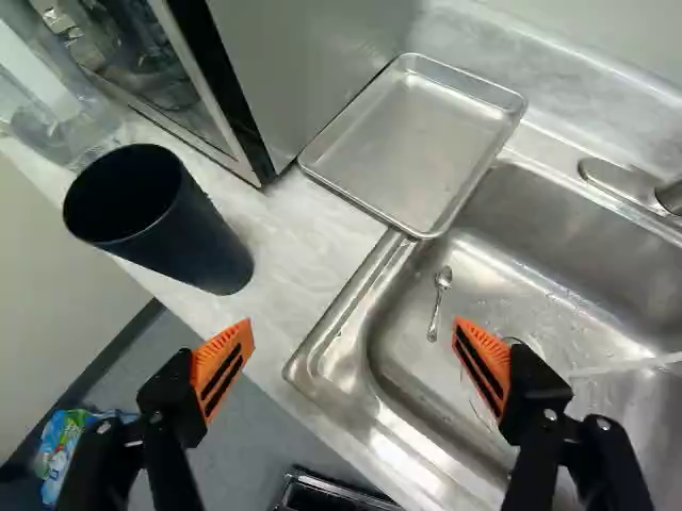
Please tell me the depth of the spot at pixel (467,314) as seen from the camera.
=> 521 millimetres
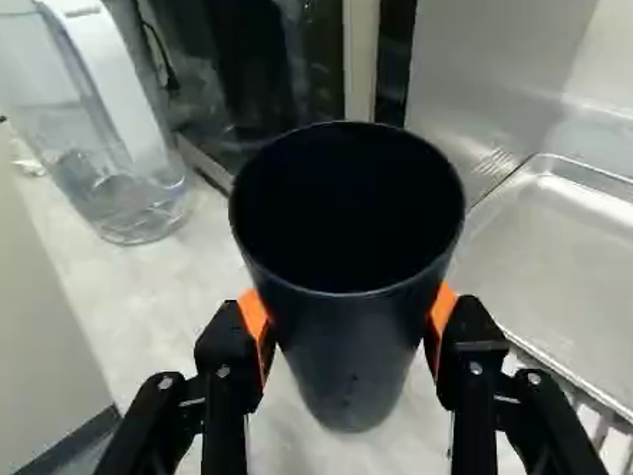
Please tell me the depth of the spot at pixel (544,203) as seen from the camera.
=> 419 millimetres
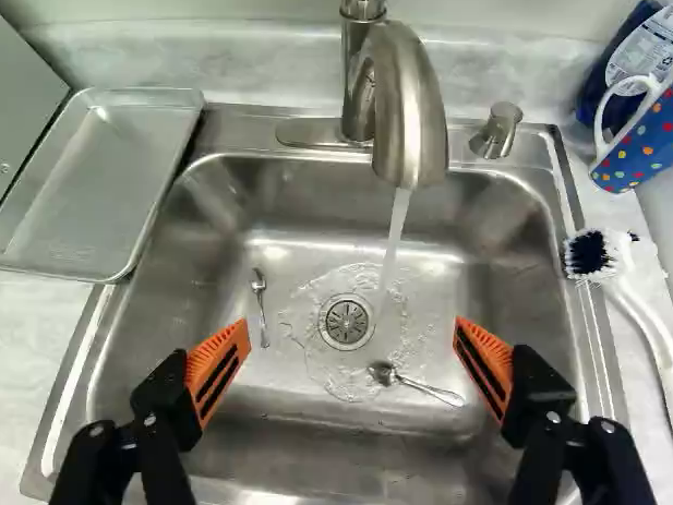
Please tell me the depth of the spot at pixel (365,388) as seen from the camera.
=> 456 millimetres
